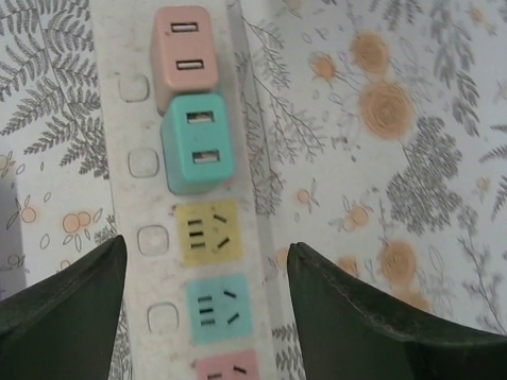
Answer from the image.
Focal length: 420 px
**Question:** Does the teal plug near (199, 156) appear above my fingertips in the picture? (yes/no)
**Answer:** yes

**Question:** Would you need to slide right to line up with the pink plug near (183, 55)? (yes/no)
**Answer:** no

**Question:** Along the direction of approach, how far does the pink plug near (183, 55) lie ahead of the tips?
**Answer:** 8.7 centimetres

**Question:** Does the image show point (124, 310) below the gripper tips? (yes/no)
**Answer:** yes

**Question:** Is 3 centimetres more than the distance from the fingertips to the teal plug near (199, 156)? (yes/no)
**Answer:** no

